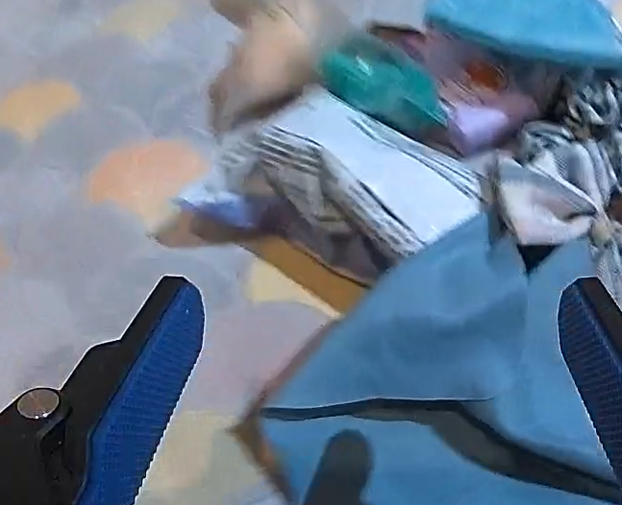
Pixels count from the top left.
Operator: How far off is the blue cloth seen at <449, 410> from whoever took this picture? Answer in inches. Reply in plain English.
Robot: Seen from the camera, the blue cloth seen at <449, 410> lies at a depth of 7.1 inches.
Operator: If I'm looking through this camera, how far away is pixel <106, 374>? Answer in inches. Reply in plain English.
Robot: The distance from the camera to pixel <106, 374> is 3.5 inches.
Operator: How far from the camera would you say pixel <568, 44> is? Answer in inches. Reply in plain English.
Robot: Pixel <568, 44> sits 9.0 inches from the camera.
